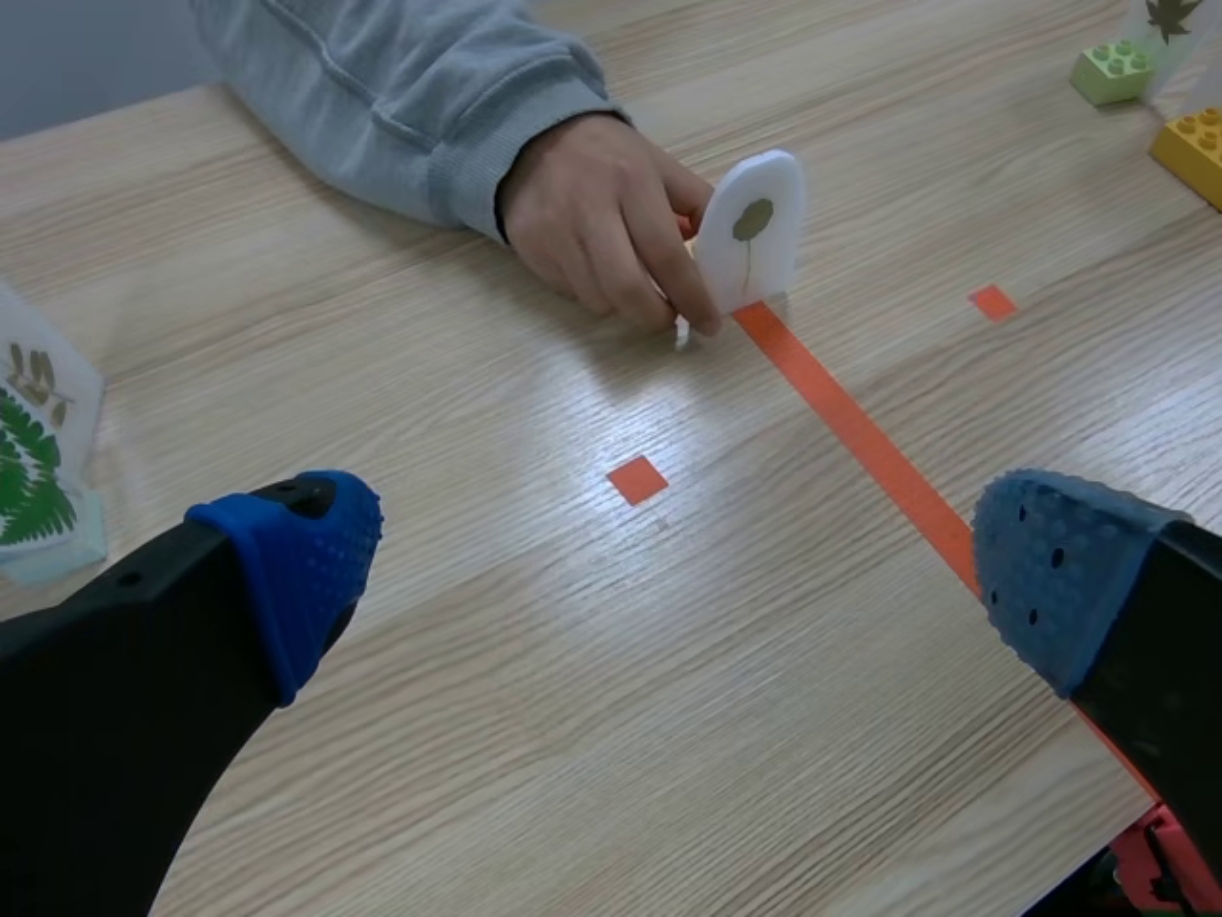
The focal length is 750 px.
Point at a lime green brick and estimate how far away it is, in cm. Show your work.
Location: (1110, 71)
Opposite edges: (1107, 44), (1116, 101)
Apparent size = sqrt((1116 - 1107)**2 + (101 - 44)**2) = 58 px
Physical size ~ 3.3 cm
Depth = focal length * physical size / apparent size = 750 * 3.3 / 58 = 42.7 cm
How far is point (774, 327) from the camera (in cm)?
36.7
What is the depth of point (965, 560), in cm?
30.7
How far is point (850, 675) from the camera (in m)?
0.285
